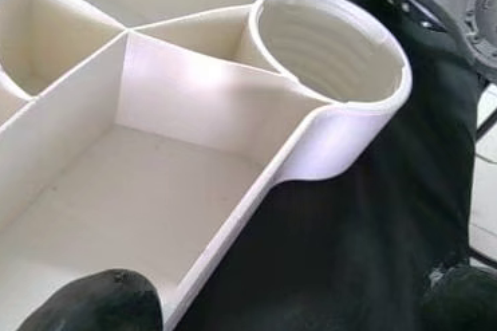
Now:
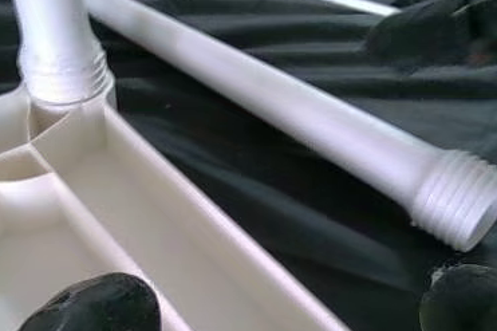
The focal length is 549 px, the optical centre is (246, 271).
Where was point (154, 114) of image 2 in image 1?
out of view
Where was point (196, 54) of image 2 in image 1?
out of view
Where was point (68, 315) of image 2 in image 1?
on the gripper
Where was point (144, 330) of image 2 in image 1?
on the gripper
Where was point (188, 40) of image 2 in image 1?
out of view
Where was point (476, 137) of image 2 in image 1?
out of view
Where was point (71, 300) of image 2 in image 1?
on the gripper
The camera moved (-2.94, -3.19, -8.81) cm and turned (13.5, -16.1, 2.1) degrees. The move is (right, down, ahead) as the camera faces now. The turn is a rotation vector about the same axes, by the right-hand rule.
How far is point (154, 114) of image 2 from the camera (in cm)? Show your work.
Match in image 1: out of view, so can't triangulate
Depth by eye ≈ 38.8 cm
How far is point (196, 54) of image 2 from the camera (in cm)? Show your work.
Match in image 1: out of view, so can't triangulate
Depth by eye ≈ 38.7 cm
